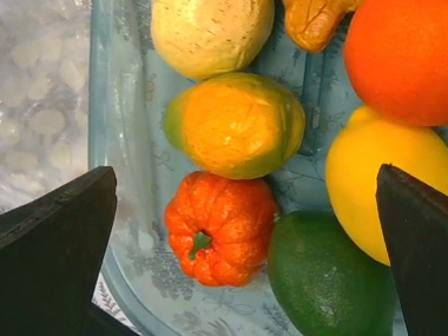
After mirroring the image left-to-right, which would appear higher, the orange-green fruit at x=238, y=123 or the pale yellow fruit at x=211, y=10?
the pale yellow fruit

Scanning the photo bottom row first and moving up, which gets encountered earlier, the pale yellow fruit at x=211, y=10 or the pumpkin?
the pumpkin

